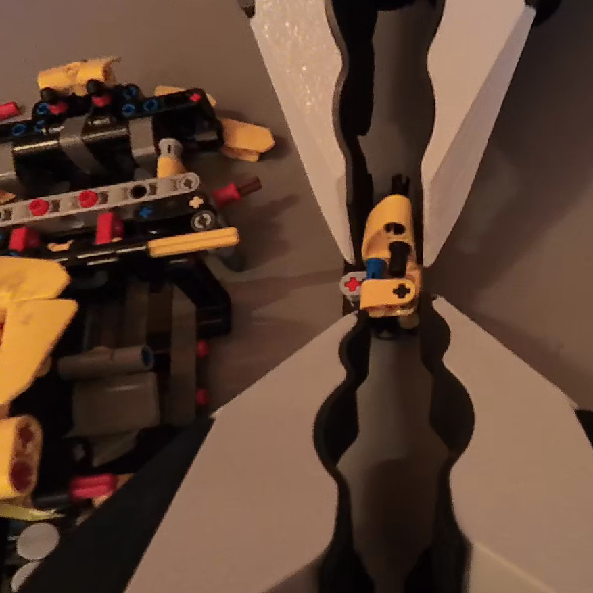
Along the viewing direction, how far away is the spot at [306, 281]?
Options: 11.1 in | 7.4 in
7.4 in

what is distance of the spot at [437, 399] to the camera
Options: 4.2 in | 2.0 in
4.2 in

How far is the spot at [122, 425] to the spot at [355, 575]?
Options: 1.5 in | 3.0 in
3.0 in

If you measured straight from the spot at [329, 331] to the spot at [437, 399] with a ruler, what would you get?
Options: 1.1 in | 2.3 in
1.1 in

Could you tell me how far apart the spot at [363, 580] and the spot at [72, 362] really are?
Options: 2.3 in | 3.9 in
3.9 in

